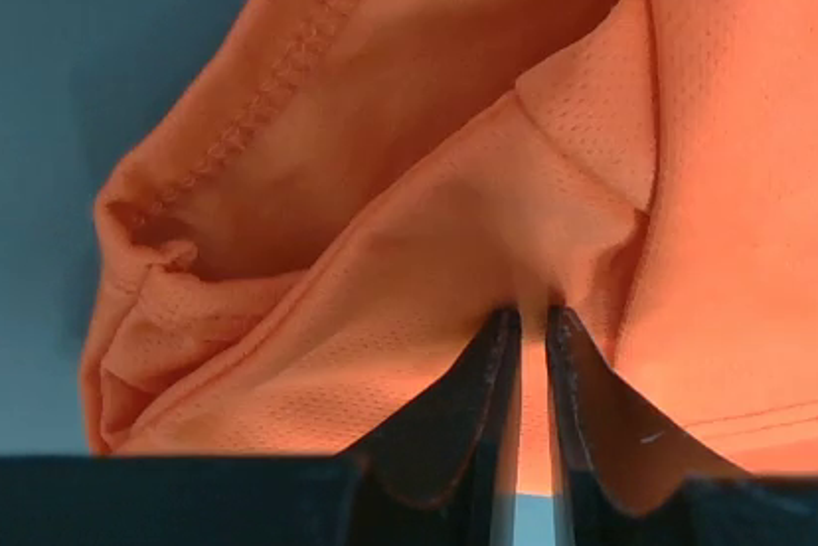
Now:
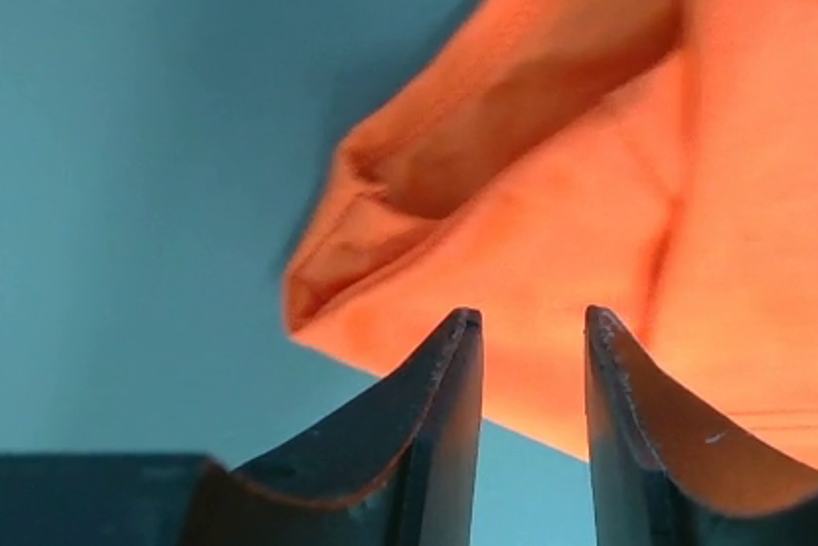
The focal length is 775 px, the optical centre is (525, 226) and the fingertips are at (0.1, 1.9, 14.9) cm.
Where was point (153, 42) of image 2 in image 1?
out of view
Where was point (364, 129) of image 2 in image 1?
[135, 165]
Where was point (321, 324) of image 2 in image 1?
[149, 434]
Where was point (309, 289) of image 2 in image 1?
[122, 387]
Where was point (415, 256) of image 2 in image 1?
[271, 326]
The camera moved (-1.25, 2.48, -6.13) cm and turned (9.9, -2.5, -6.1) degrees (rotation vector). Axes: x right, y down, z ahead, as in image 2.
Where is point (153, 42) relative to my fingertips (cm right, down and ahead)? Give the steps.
Match in image 1: out of view, so can't triangulate
Estimated depth ≈ 16.0 cm
Right of the camera = (x − centre x) × depth ÷ focal length = (153 − 525) × 16.0 ÷ 775 = -7.7 cm
Down from the camera = (y − centre y) × depth ÷ focal length = (42 − 226) × 16.0 ÷ 775 = -3.8 cm
Offset = (right, down, depth) − fingertips = (-7.7, -3.8, 16.0) − (0.1, 1.9, 14.9) = (-7.8, -5.7, 1.1) cm
Between the fingers? no
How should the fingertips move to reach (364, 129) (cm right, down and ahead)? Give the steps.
Match in image 1: (135, 165)
Lens distortion: small
Corrected for the turn = (135, 165) rotated by (-9.9, 2.5, 6.1) degrees = (179, 260)
Parallax in x = 179 − 364 = -185 px
Pixels from centre = 179 − 525 = -346 px
Depth = (focal length × move right − pixels from centre × move ahead) ÷ parallax = (775 × (-1.25) − (-346) × (-6.13)) ÷ (-185) = (-968.75 − 2120.98) ÷ (-185) = -3089.73 ÷ (-185) = 16.7 cm
Right of the camera = (x − centre x) × depth ÷ focal length = (364 − 525) × 16.7 ÷ 775 = -3.5 cm
Down from the camera = (y − centre y) × depth ÷ focal length = (129 − 226) × 16.7 ÷ 775 = -2.1 cm
Offset = (right, down, depth) − fingertips = (-3.5, -2.1, 16.7) − (0.1, 1.9, 14.9) = (-3.6, -4.0, 1.8) cm
Between the fingers? no
